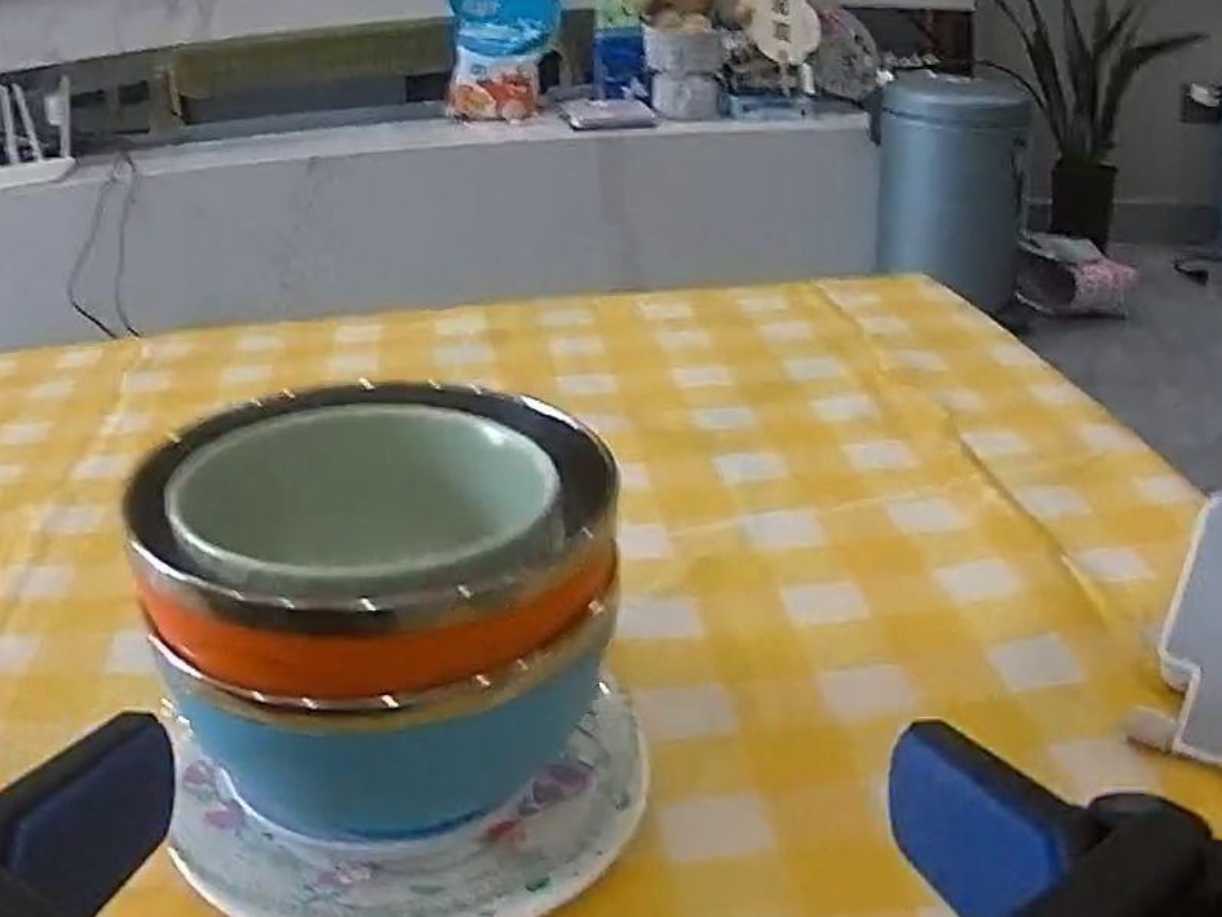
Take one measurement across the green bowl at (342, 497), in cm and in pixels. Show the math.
Actual size ~ 9.1 cm
Opposite edges: (165, 508), (559, 491)
Size in the image = sqrt((559 - 165)**2 + (508 - 491)**2) = 394 px
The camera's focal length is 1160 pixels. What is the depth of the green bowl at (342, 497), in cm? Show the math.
Distance = focal length * actual size / size in the image = 1160 * 9.1 / 394 = 26.8 cm
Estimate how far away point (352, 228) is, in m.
1.830
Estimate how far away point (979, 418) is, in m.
0.554
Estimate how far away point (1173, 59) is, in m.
2.044
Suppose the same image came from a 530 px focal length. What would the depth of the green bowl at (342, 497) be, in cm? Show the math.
Distance = focal length * actual size / size in the image = 530 * 9.1 / 394 = 12.2 cm
